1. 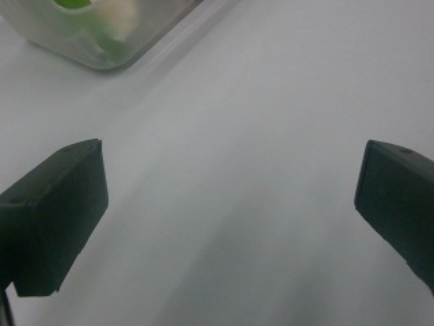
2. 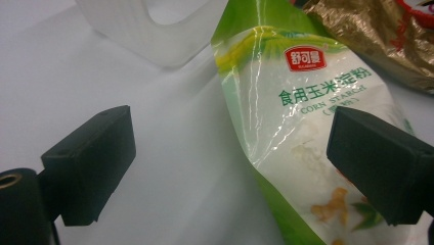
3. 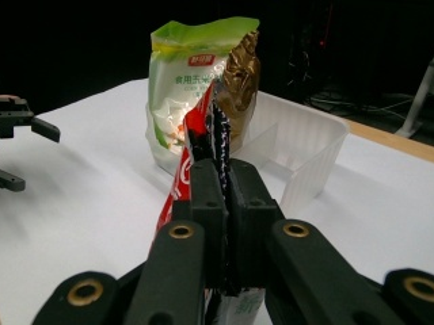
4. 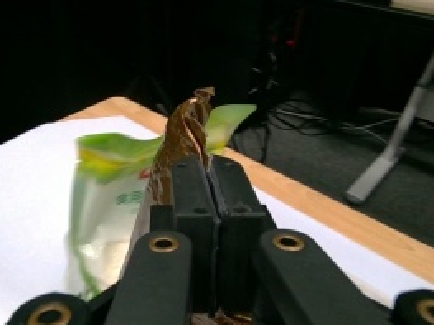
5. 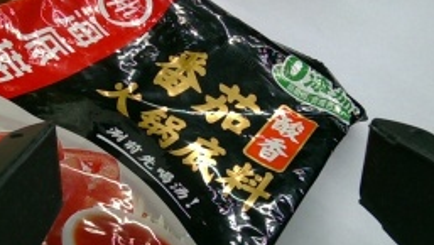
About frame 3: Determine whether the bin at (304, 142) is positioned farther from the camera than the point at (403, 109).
No.
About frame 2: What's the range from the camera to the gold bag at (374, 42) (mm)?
204
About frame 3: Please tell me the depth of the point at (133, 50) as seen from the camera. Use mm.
1406
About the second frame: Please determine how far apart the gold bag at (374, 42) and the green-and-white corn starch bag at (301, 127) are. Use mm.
136
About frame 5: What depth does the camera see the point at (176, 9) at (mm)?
175
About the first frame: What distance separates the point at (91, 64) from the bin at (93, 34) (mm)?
26
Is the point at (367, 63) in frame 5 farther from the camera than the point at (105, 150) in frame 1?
Yes.
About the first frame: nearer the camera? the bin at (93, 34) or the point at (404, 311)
point at (404, 311)
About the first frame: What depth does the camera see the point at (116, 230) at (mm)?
144
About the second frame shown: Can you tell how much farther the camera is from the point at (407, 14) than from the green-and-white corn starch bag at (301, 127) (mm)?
89
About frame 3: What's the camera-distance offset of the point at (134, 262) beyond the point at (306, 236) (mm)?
235
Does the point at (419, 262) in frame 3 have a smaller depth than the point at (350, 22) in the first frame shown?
No.
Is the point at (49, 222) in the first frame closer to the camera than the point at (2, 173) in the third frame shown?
Yes.
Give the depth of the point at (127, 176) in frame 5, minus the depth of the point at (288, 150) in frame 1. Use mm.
-42
